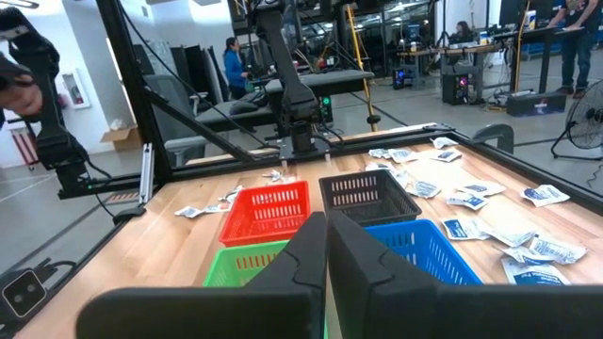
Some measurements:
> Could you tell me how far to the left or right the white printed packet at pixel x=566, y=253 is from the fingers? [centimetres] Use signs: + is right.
28.0
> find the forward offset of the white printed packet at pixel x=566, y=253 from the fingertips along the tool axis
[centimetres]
18.3
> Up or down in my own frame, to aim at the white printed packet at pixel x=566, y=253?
down
